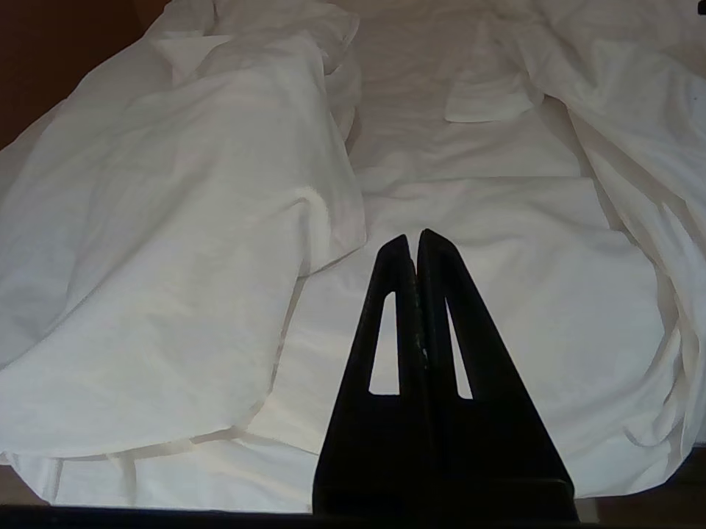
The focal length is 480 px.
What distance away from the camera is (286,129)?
354 mm

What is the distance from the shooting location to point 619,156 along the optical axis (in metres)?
0.403

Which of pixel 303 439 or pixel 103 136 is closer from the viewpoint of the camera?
pixel 303 439

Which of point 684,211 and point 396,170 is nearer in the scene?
point 684,211

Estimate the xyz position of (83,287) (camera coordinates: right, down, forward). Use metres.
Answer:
(-0.207, 0.018, 0.375)

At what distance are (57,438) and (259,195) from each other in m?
0.239

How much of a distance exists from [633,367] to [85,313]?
0.404m

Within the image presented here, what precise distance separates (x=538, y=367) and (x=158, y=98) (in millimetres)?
383

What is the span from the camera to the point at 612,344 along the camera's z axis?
347 millimetres

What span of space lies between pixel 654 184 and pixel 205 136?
0.354 m

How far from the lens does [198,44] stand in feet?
1.654

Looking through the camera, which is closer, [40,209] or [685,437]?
[685,437]

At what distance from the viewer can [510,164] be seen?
0.472m

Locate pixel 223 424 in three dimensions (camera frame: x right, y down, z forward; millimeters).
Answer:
(-98, 122, 366)

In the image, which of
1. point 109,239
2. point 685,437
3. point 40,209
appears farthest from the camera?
point 40,209

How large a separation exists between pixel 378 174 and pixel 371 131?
88mm

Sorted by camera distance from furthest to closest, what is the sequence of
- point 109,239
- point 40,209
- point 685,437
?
point 40,209, point 109,239, point 685,437

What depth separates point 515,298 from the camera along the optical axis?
1.265 feet

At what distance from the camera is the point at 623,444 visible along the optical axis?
1.097ft

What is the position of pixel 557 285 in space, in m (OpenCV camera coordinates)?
(0.165, 0.017, 0.379)

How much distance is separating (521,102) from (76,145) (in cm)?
47.0

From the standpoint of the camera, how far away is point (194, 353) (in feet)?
1.203

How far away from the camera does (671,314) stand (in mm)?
342
